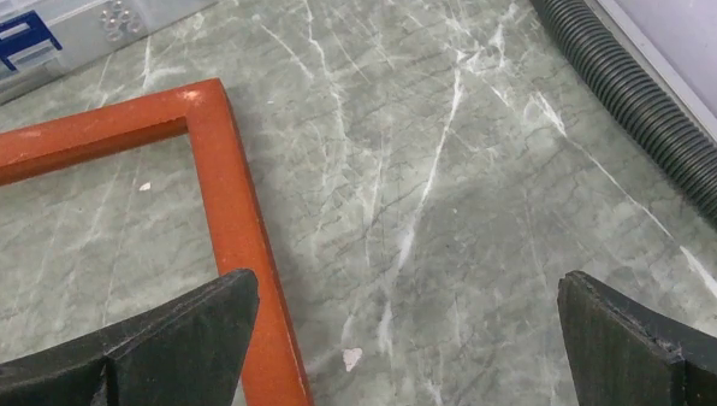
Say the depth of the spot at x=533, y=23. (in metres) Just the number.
0.30
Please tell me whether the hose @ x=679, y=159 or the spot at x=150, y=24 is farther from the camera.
spot at x=150, y=24
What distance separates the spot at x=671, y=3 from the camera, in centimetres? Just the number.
29
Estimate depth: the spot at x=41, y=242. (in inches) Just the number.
10
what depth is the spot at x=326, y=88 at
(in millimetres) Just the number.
293
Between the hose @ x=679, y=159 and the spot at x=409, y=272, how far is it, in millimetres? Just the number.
135
